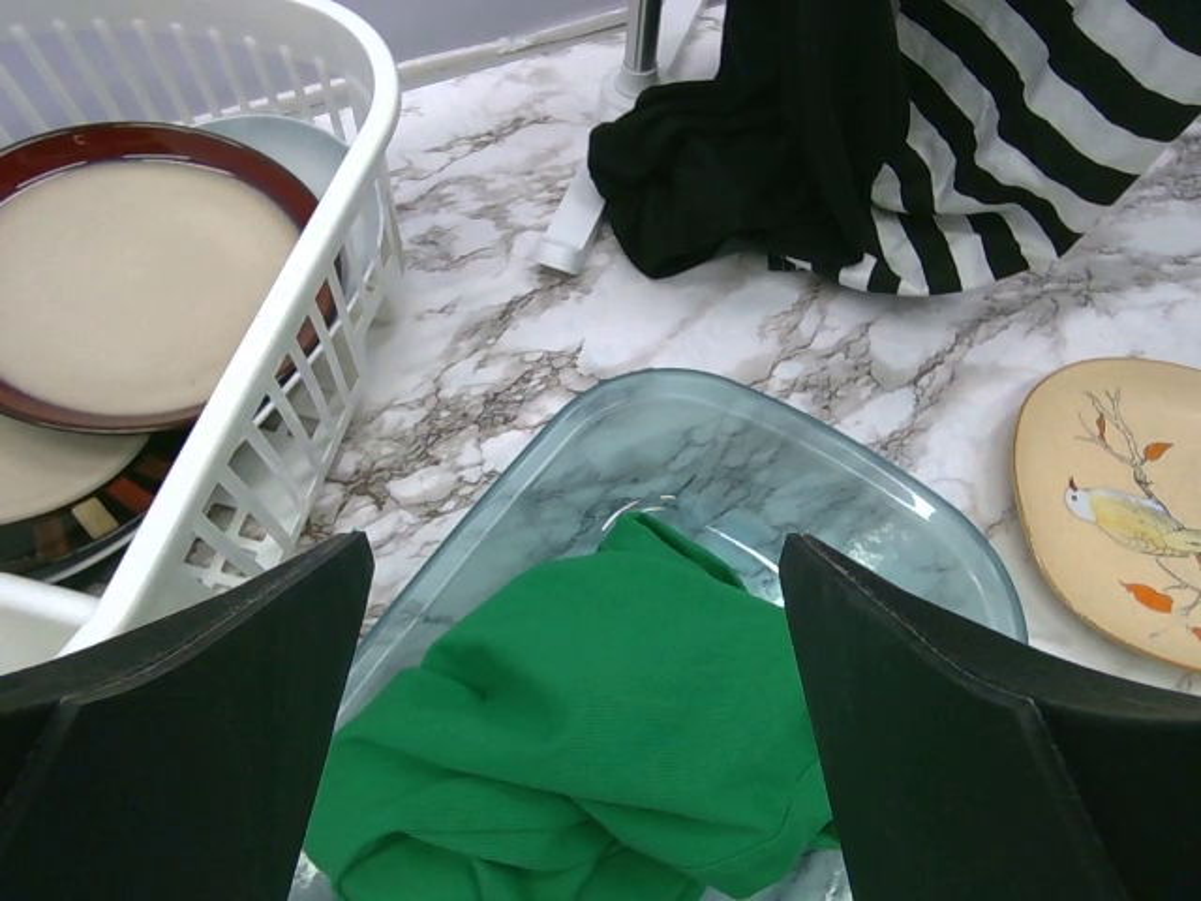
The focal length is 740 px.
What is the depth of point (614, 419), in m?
0.40
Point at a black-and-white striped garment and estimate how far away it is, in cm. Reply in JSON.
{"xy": [1044, 102], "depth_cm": 38.4}
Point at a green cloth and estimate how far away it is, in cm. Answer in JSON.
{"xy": [597, 740], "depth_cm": 27.1}
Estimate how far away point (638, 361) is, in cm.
48.1
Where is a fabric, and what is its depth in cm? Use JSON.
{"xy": [911, 145], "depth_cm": 47.6}
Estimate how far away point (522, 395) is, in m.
0.47
